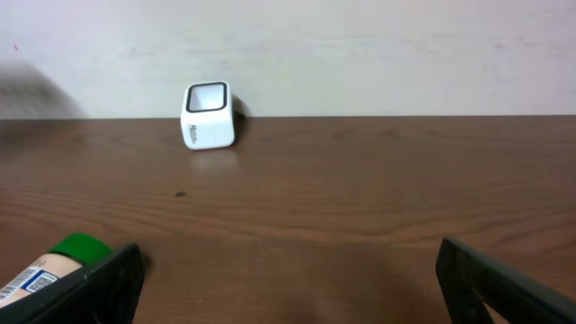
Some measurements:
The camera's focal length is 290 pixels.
<question>Depth comparison between the surface at (179,307) and the surface at (149,263): which is farther?
A: the surface at (179,307)
B: the surface at (149,263)</question>
<answer>B</answer>
<question>Q: distance between the surface at (242,161) and the surface at (179,307)?
A: 25.3 cm
B: 49.0 cm
C: 13.0 cm</question>
<answer>A</answer>
<question>distance camera the surface at (161,79)
A: 96.3 cm
B: 39.3 cm
C: 61.5 cm
D: 150.9 cm</question>
<answer>C</answer>
<question>Which of the two, the surface at (90,291) or the surface at (159,54), is further from the camera?
A: the surface at (159,54)
B: the surface at (90,291)</question>
<answer>A</answer>
<question>Check: the surface at (242,161) nearer than 30 cm to camera?
A: No
B: Yes</question>
<answer>A</answer>
